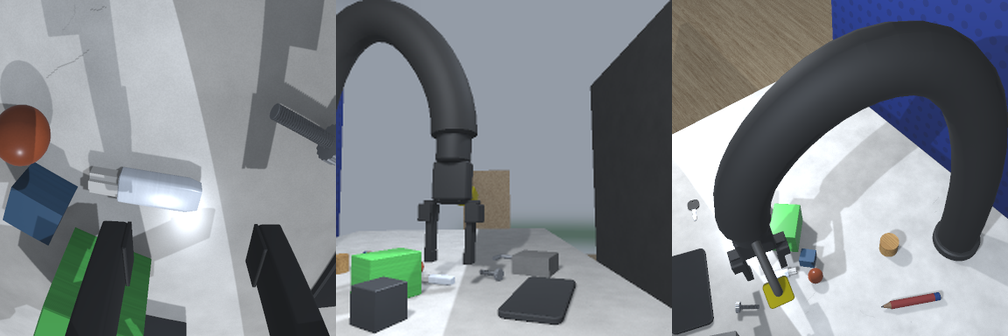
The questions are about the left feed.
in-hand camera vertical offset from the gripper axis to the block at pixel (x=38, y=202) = up by 1.3 centimeters
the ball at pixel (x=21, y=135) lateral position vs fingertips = left by 7.1 centimeters
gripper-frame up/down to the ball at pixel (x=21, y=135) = up by 4.7 centimeters
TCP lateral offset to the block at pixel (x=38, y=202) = left by 7.1 centimeters
